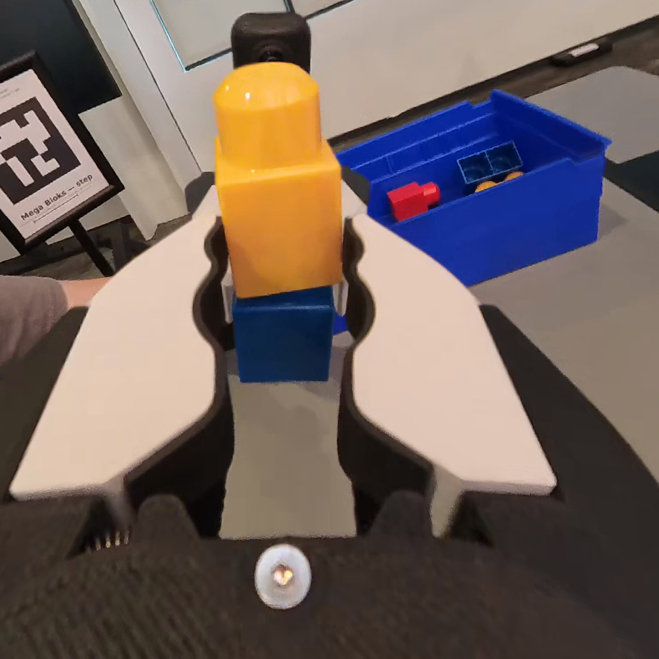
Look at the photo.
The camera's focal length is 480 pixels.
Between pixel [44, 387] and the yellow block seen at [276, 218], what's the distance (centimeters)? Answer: 6.4 cm
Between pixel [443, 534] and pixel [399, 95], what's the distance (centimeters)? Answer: 306.1 cm
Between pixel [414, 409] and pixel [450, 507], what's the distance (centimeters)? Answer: 1.4 cm
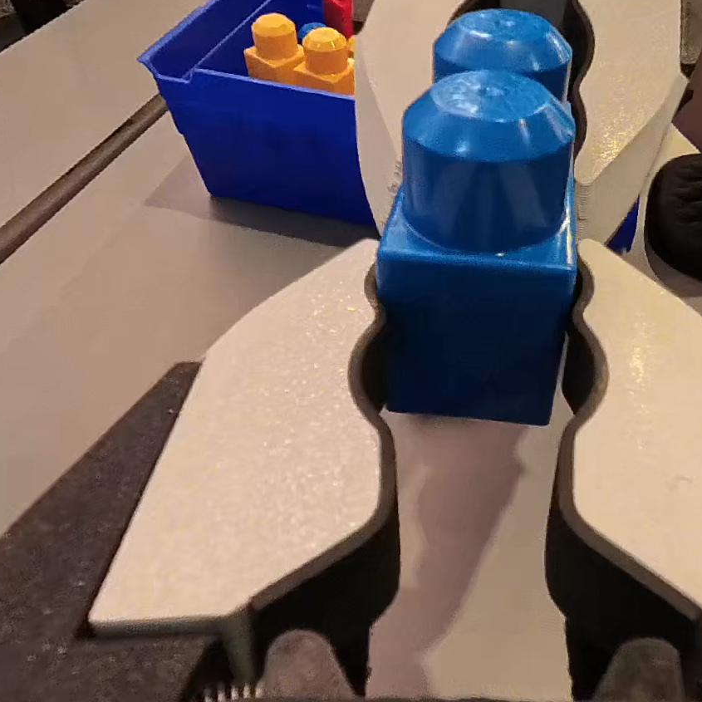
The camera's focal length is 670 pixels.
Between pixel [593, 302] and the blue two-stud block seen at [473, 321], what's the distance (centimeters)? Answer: 2.0 cm
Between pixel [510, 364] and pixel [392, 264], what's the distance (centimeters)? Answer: 2.8 cm
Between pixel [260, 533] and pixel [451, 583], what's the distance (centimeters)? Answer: 23.9 cm
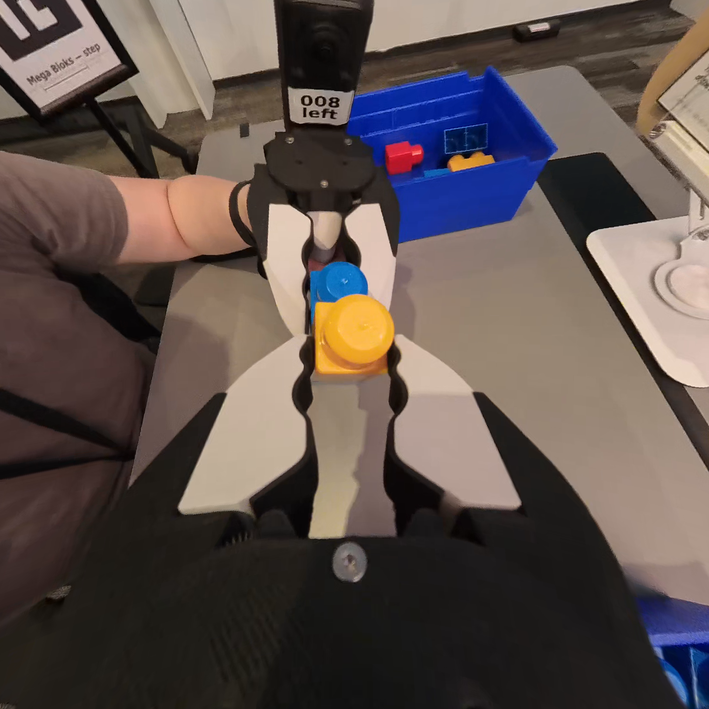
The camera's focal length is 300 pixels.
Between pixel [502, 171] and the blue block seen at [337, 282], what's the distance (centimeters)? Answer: 32.3 cm
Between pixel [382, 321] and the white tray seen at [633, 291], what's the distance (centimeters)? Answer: 41.2 cm
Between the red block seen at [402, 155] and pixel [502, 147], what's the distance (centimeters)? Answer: 14.5 cm
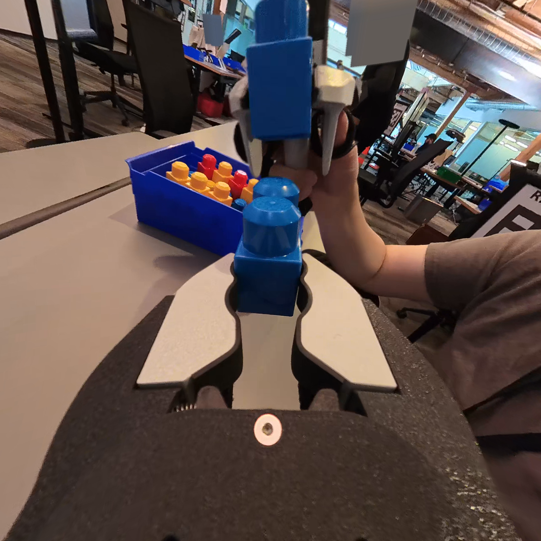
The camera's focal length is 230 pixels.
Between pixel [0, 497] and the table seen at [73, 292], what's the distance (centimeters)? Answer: 17.5 cm
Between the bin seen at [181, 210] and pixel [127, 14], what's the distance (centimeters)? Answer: 108.0 cm
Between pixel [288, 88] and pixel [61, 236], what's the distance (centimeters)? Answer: 36.1 cm
